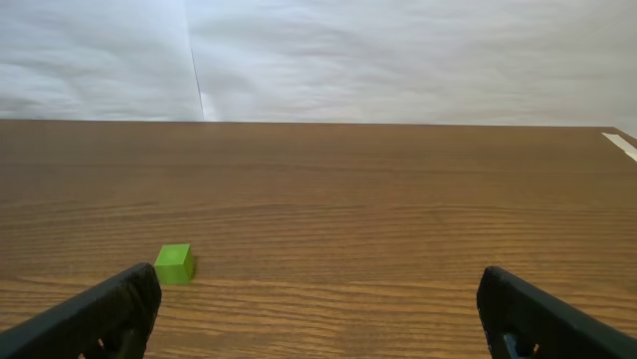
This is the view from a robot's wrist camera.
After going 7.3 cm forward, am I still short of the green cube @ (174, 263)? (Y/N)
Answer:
Y.
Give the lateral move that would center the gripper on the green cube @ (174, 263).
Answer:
140 mm to the left.
